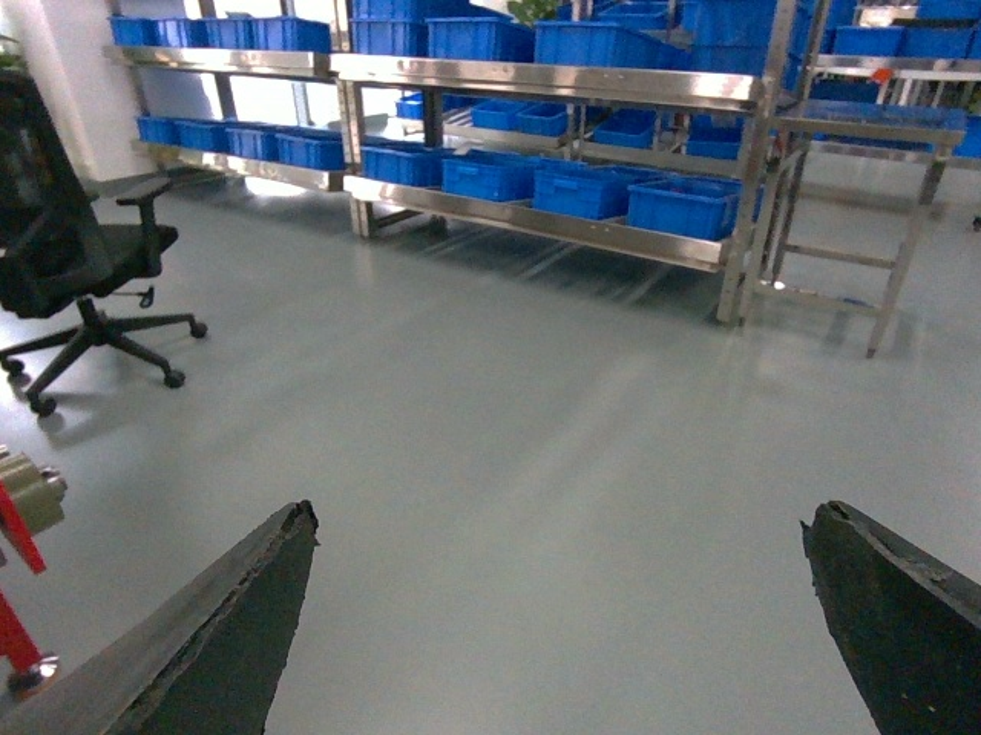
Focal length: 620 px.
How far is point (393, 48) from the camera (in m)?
2.60
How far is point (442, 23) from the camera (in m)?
2.42
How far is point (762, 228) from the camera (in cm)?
224.2
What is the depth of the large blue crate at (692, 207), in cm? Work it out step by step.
Actual span ≈ 39.0 cm
Endpoints: (630, 197), (735, 214)
Span in pixels = √((735 - 630)² + (214 - 197)²) = 106 px
Distance = focal length × actual span / span in pixels = 620 × 39.0 / 106 = 228.1 cm
